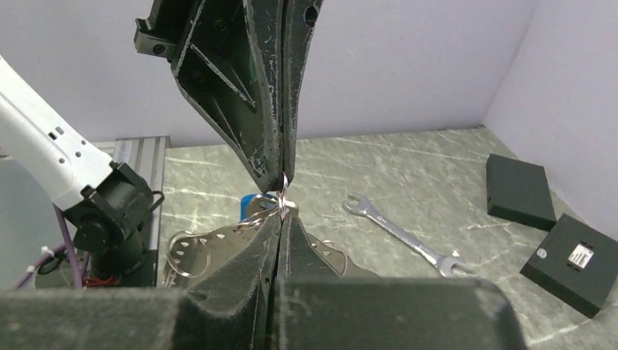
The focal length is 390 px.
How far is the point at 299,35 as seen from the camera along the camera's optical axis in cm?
17.5

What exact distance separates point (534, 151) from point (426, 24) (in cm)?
33.6

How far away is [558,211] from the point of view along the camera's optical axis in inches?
27.14

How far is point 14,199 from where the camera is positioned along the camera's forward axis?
585 millimetres

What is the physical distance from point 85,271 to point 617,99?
2.708 ft

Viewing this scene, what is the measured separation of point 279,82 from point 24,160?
355 millimetres

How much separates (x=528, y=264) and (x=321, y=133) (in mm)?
450

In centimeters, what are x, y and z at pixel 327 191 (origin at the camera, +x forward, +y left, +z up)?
(67.5, -3.1, -2.8)

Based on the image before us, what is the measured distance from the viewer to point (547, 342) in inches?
19.32

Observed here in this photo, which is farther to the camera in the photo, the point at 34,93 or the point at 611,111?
the point at 611,111

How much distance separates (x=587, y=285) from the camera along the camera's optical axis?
538mm

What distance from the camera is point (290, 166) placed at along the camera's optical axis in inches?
6.77

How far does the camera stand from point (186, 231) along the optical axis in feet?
1.88

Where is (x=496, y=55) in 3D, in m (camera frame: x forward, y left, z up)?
(0.808, -0.389, 0.248)

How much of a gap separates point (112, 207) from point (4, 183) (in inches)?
13.45

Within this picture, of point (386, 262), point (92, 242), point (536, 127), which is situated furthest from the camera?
point (536, 127)

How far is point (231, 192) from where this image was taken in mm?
648

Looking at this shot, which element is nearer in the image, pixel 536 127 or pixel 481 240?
pixel 481 240

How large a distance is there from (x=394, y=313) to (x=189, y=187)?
2.139ft

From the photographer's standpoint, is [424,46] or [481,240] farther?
[424,46]

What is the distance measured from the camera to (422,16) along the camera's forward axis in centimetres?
70.9

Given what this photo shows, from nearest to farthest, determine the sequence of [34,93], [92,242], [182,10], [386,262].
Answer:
[182,10] < [34,93] < [92,242] < [386,262]

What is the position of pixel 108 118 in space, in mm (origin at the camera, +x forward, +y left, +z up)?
(695, 368, 104)
